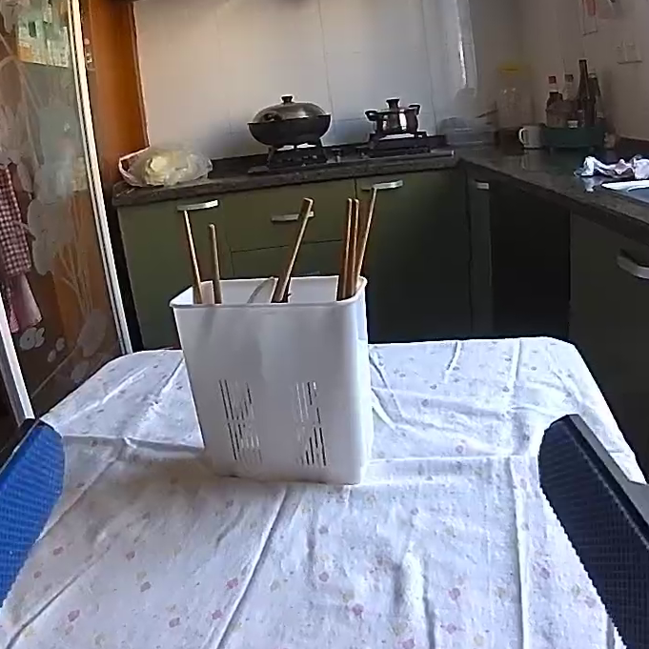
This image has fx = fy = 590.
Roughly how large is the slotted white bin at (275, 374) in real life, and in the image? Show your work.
Physical size ≈ 16.5 cm
Edge pixels: (267, 278), (276, 479)
Apparent size = √((276 − 267)² + (479 − 278)²) = 201 px
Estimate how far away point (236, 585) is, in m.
0.349
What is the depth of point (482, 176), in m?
1.787
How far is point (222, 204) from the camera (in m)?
2.076
